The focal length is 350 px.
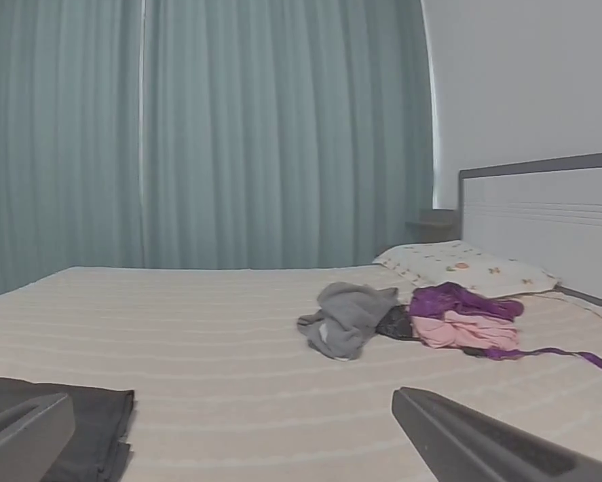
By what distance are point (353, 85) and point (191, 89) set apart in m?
0.900

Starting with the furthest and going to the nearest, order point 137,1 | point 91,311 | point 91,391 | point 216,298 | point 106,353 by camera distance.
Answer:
point 137,1
point 216,298
point 91,311
point 106,353
point 91,391

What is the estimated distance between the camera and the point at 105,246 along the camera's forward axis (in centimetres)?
179.5

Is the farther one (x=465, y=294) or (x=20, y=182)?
(x=20, y=182)

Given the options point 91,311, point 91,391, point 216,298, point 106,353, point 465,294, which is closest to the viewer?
point 91,391

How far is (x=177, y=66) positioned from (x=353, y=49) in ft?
3.279

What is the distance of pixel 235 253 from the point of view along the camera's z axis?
191.0 cm

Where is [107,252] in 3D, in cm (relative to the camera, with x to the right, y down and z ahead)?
(-108.9, 7.3, 180.0)

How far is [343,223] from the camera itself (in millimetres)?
1975

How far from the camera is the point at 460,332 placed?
745mm

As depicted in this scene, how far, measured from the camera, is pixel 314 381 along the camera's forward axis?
0.614m

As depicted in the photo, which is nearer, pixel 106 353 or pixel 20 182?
pixel 106 353

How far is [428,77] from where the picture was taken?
76.31 inches

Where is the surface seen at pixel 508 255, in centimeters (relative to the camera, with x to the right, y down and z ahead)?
(83.2, 6.3, 135.3)

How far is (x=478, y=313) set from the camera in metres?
0.756

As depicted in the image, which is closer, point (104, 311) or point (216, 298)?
point (104, 311)

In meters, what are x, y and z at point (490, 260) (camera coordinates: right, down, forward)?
(0.661, 0.070, 1.189)

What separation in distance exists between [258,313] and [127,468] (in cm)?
64.1

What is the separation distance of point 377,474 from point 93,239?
1911 mm

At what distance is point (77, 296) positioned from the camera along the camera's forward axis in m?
1.039

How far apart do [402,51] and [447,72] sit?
30.9 cm

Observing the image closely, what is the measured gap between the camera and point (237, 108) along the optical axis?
5.952 ft

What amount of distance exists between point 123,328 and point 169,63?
155.5 centimetres
